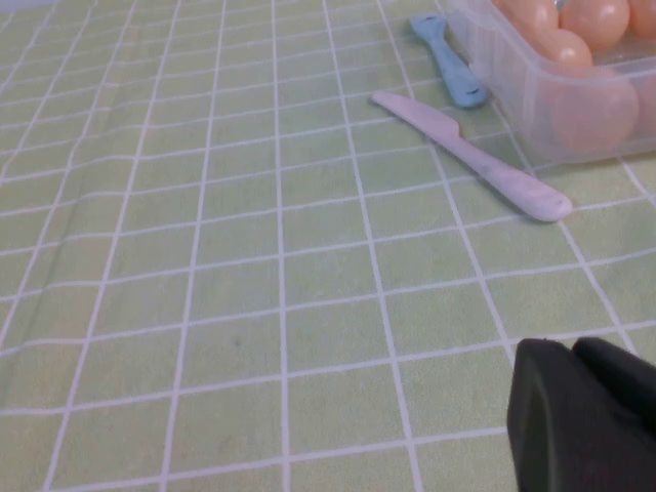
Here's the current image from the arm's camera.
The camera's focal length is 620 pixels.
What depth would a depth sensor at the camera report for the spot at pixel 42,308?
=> Depth: 312 mm.
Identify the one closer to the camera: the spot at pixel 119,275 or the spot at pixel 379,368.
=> Looks like the spot at pixel 379,368.
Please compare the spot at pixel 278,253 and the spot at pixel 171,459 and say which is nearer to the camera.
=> Pretty sure it's the spot at pixel 171,459.
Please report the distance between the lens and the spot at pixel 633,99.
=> Close to 304 mm.
